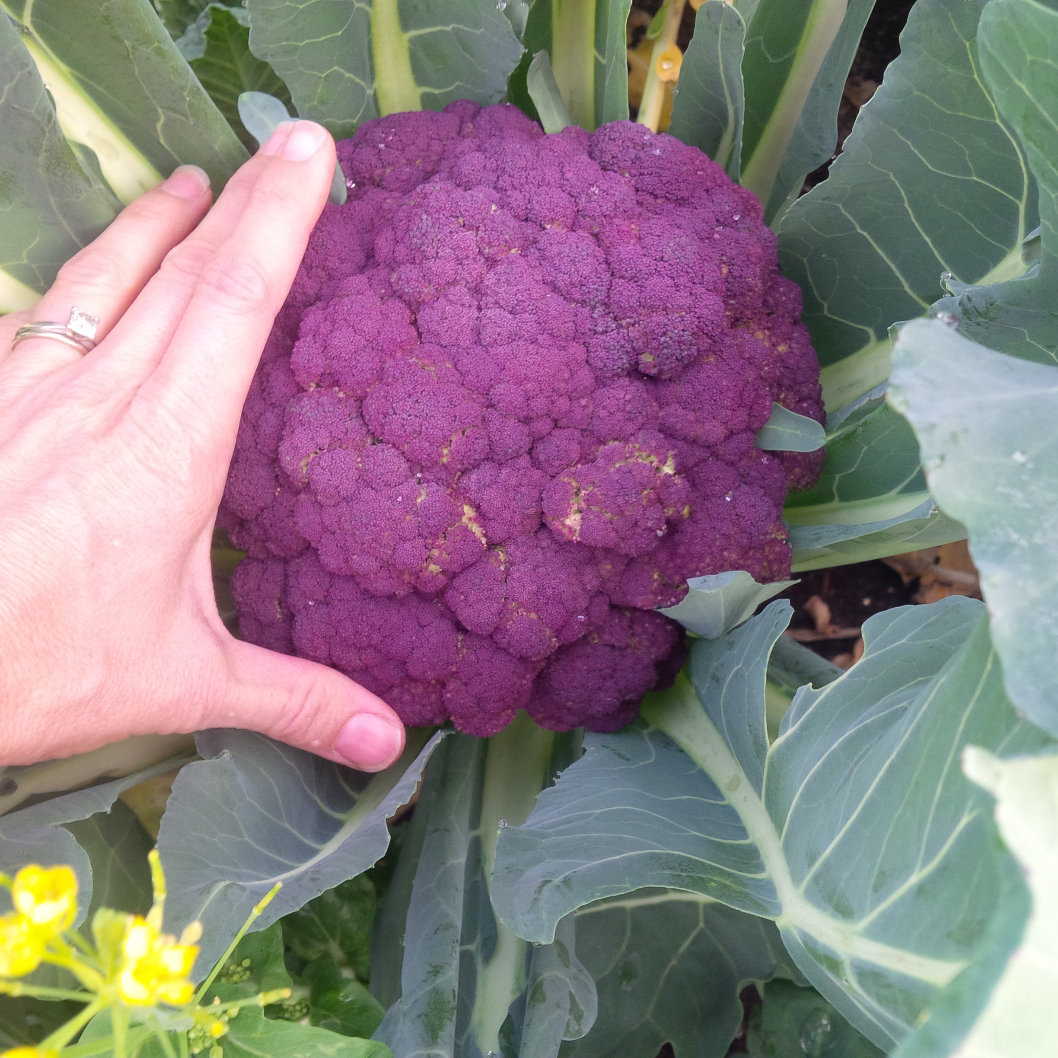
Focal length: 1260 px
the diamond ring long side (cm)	2.0
